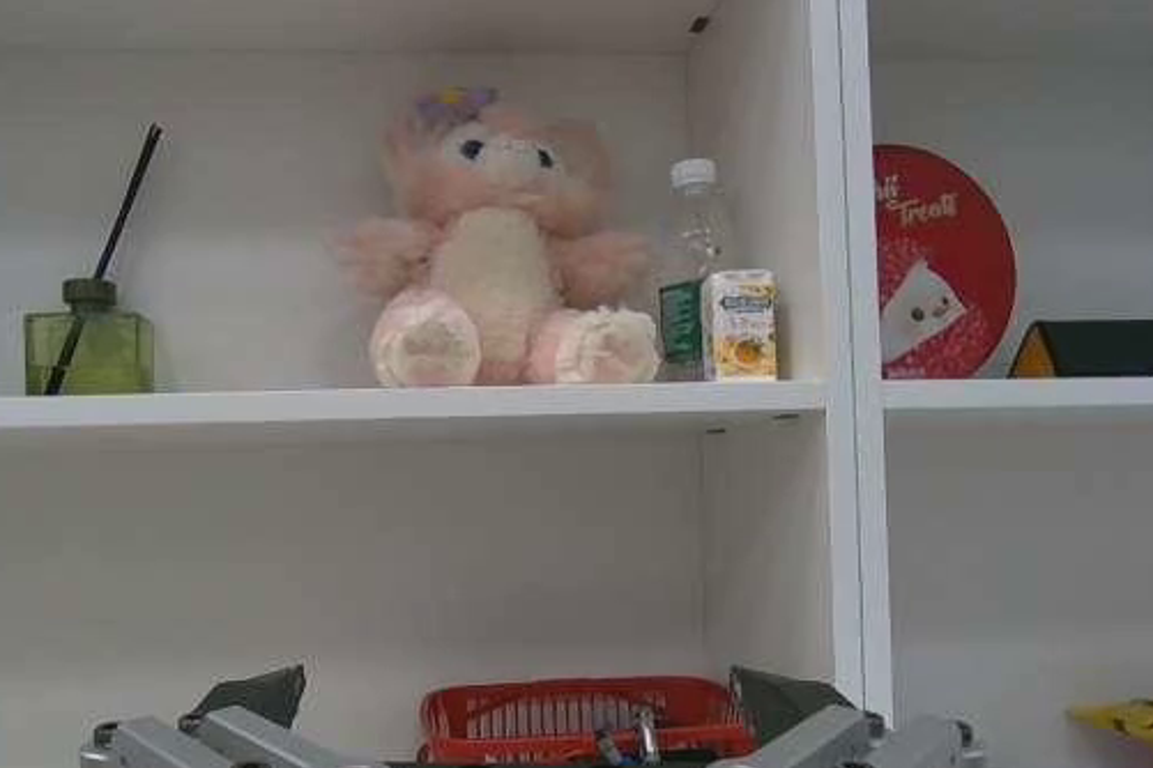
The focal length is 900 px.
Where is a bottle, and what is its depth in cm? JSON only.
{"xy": [95, 346], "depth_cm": 71.3}
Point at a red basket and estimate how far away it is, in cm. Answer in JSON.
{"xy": [472, 711], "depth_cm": 76.5}
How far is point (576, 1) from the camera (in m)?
0.710
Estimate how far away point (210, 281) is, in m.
0.762
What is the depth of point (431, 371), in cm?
57.5
